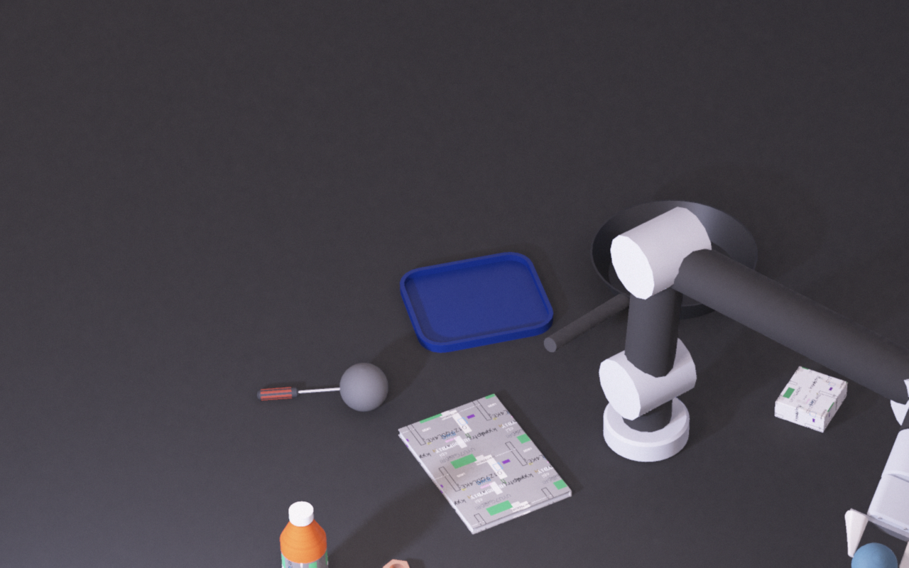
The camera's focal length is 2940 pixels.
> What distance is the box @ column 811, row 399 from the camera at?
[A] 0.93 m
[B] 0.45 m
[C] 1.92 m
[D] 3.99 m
[D] 3.99 m
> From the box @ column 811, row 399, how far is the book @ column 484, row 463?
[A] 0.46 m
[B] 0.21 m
[A] 0.46 m
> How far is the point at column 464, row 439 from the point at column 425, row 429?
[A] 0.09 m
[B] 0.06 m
[B] 0.06 m
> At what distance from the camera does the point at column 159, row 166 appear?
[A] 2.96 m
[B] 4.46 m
[B] 4.46 m
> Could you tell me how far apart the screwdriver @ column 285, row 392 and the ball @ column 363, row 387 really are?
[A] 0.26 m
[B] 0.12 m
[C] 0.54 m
[B] 0.12 m
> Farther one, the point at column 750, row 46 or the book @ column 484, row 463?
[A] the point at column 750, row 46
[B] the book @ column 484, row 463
[A] the point at column 750, row 46
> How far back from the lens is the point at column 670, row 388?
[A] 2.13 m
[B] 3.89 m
[B] 3.89 m
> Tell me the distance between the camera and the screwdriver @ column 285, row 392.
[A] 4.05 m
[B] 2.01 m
[A] 4.05 m
